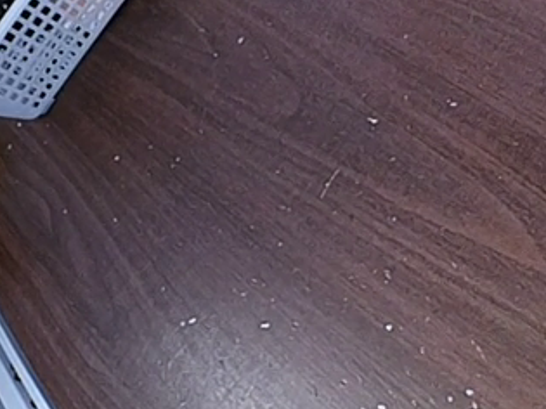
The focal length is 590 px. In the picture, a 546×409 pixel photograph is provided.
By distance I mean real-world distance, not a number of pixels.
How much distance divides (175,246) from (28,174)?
7.14 inches

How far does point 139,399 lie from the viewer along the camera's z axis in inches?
14.02

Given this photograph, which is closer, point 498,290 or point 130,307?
point 498,290

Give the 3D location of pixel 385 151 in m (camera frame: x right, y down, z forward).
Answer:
(0.063, -0.029, 0.325)

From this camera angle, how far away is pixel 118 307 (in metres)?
0.39

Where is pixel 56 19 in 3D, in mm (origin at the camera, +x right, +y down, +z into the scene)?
(-166, -141, 415)

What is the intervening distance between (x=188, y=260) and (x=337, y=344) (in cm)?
11.4

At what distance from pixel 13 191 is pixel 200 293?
225 mm

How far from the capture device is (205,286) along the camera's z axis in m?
0.36

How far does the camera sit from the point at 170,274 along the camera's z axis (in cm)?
37.2

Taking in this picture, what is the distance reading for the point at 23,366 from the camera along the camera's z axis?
16.26 inches

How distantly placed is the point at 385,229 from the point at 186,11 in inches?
9.35

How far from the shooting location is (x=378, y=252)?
1.024 ft

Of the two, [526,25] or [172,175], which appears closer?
[526,25]

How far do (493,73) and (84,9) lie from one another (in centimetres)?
31.4

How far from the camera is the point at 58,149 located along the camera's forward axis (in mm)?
460

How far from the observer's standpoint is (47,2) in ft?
1.29

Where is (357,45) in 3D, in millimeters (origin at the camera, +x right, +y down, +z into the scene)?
(53, -96, 351)

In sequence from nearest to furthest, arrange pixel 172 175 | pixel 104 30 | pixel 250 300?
pixel 250 300 → pixel 172 175 → pixel 104 30

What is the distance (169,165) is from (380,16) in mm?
172

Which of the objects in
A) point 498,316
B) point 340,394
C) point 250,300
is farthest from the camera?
point 250,300

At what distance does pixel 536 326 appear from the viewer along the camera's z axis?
0.26 meters

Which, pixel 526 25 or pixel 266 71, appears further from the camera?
pixel 266 71
